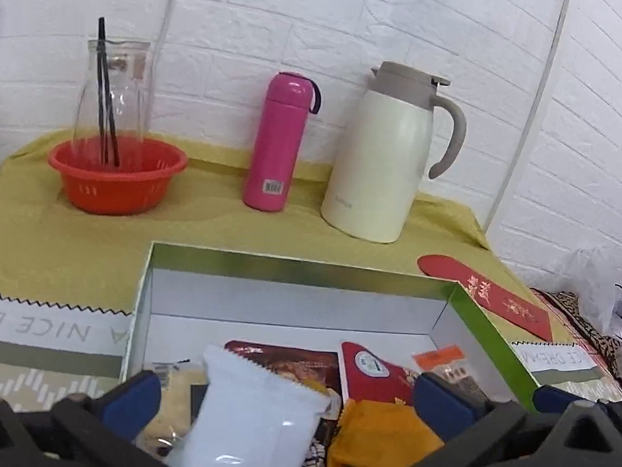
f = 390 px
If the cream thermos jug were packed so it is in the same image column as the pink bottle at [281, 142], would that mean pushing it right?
No
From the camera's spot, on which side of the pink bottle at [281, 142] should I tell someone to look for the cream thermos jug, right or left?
Right
